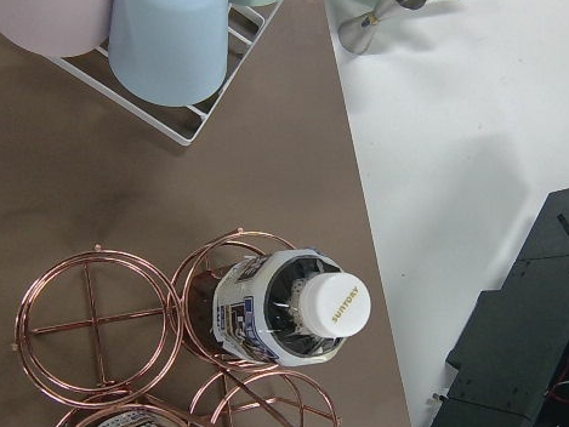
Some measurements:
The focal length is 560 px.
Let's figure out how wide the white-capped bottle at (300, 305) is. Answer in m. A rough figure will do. Something like 0.06 metres.
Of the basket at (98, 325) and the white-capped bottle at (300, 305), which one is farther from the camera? The farther one is the basket.
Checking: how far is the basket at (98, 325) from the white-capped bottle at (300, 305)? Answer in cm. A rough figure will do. About 21 centimetres, straight-line.
